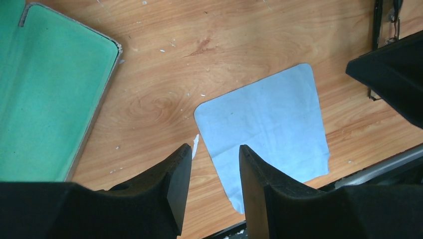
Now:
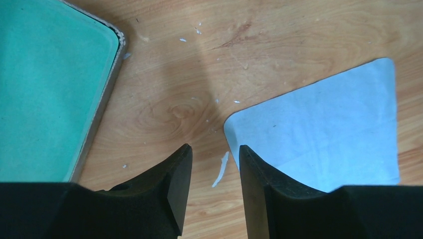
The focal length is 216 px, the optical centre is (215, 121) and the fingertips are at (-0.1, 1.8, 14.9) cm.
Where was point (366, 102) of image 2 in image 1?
[296, 95]
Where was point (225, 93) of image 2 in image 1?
[194, 89]
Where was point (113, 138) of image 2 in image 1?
[109, 124]
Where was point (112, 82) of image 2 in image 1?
[110, 81]
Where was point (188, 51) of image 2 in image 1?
[166, 58]
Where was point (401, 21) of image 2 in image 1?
[311, 39]
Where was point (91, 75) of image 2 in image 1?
[94, 76]
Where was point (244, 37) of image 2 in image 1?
[205, 48]
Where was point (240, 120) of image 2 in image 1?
[206, 109]
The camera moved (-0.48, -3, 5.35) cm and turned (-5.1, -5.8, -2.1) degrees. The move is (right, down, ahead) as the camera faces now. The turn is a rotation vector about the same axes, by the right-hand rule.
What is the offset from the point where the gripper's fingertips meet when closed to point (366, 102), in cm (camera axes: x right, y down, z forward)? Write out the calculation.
Same point in image 1: (296, 95)
Lens distortion: small
With the camera's turn undone = (296, 95) rotated by (5.1, 5.8, 2.1) degrees = (325, 77)
Shift in x = 325 - 366 = -41 px
Pixels from centre = 325 - 215 = 110 px
Depth = (focal length * move right - pixels from centre * move ahead) / shift = (216 * (-0.48) - 110 * 5.35) / (-41) = (-103.68 - 588.5) / (-41) = -692.18 / (-41) = 16.9 cm
Right of the camera ~ 12.0 cm
Down from the camera ~ -1.5 cm
Offset = (right, down, depth) - fingertips = (12.0, -1.5, 16.9) - (-0.1, 1.8, 14.9) = (12.1, -3.3, 2.0) cm
If I closed now, would that point be between the fingertips? no
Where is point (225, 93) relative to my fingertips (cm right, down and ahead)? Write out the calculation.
Same point in image 1: (194, 89)
Lens distortion: small
With the camera's turn undone = (194, 89) rotated by (5.1, 5.8, 2.1) degrees = (217, 69)
Shift in y = 69 - 93 = -24 px
Pixels from centre = 69 - 121 = -52 px
Depth = (focal length * move down - pixels from centre * move ahead) / shift = (216 * (-3) - (-52) * 5.35) / (-24) = (-648 - (-278.2)) / (-24) = -369.8 / (-24) = 15.4 cm
Right of the camera = (x - centre x) * depth / focal length = (225 - 215) * 15.4 / 216 = 0.7 cm
Down from the camera = (y - centre y) * depth / focal length = (93 - 121) * 15.4 / 216 = -2.0 cm
Offset = (right, down, depth) - fingertips = (0.7, -2.0, 15.4) - (-0.1, 1.8, 14.9) = (0.8, -3.8, 0.5) cm
If I closed now, would that point be between the fingertips? no
